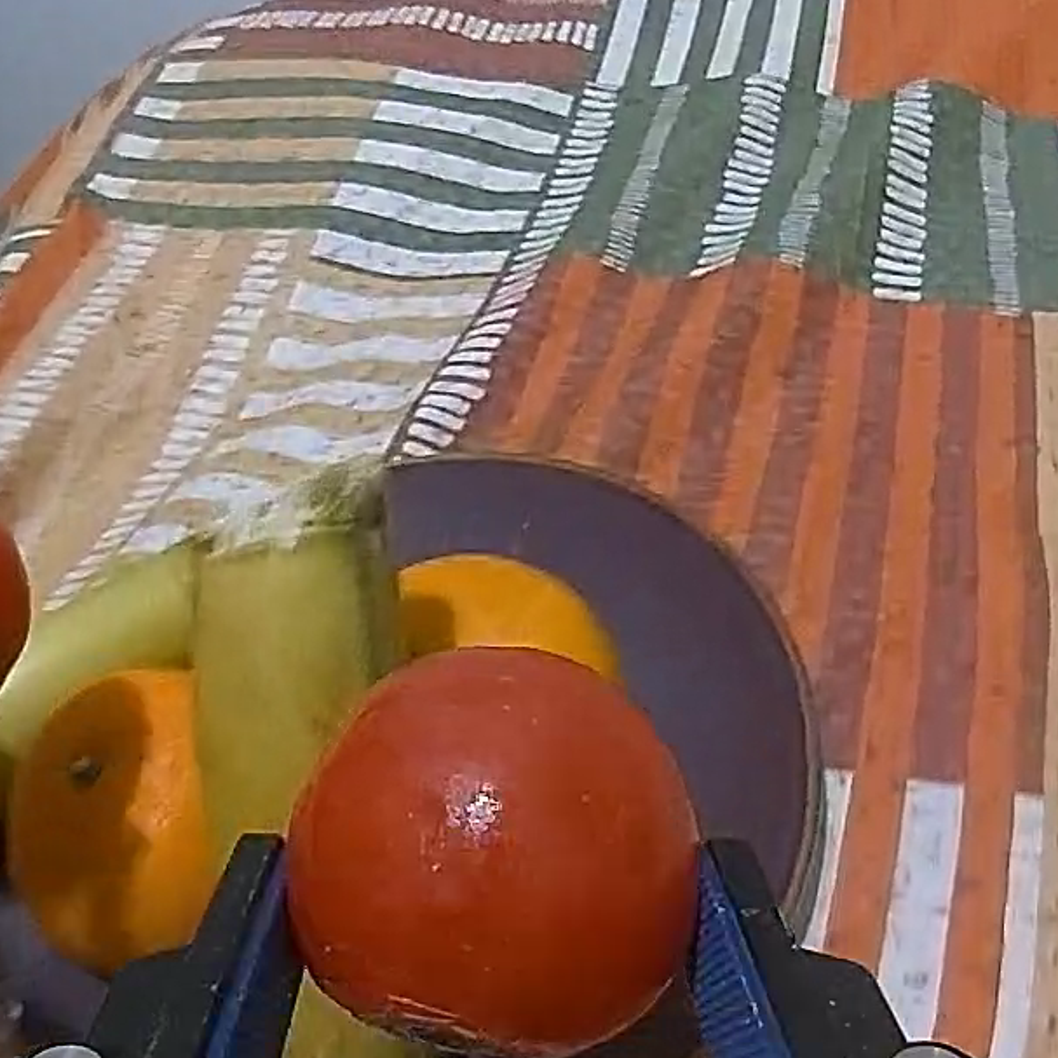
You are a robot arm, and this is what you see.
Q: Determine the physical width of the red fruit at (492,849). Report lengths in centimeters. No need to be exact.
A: 4cm
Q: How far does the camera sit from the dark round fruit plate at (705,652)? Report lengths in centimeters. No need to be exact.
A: 23cm
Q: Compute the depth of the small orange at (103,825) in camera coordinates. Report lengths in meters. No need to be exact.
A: 0.19m
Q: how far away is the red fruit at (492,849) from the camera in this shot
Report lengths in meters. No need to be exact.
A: 0.10m
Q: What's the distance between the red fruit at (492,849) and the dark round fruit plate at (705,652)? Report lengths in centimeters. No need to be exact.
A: 14cm
